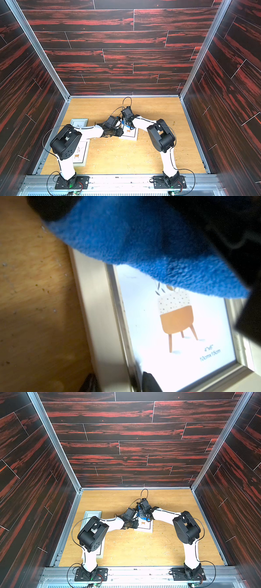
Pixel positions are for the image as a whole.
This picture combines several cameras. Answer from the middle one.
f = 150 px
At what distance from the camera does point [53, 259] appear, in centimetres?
About 8.6 centimetres.
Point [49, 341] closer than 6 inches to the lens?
Yes.
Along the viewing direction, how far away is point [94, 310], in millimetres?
About 88 millimetres.
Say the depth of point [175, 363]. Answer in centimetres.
About 12.0 centimetres.
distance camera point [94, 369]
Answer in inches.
About 3.5 inches.
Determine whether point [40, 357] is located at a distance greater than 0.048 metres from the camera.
Yes.
